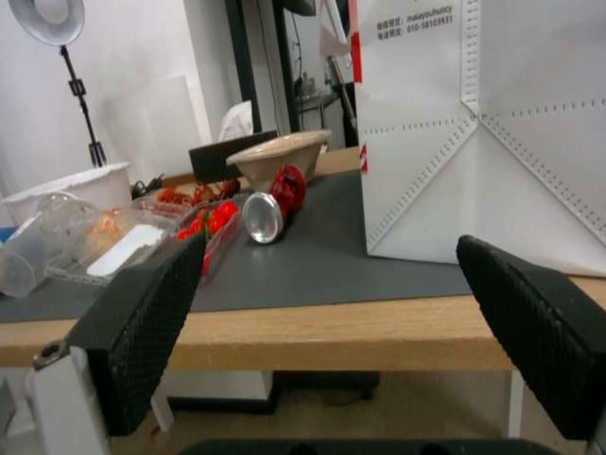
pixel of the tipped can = (268, 212)
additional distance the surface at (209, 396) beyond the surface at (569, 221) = 0.992 meters
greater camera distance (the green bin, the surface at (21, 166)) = Can't see any green bin
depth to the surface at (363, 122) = 0.263 meters
